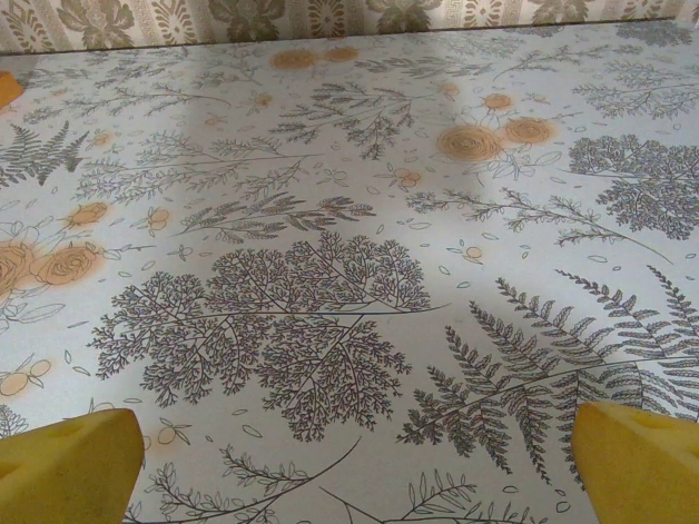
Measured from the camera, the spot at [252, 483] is 15 cm away.
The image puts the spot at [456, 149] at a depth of 27 cm.
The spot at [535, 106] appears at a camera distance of 30 cm.
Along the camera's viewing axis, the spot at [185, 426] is 17 cm out.
